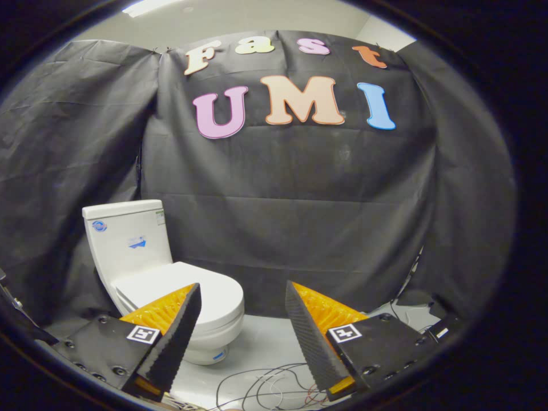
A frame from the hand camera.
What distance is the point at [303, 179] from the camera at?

approximately 75.2 centimetres

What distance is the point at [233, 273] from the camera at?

approximately 84.1 centimetres

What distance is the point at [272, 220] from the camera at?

approximately 79.3 centimetres

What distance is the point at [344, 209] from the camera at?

approximately 75.0 centimetres

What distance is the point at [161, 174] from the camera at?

approximately 83.5 centimetres

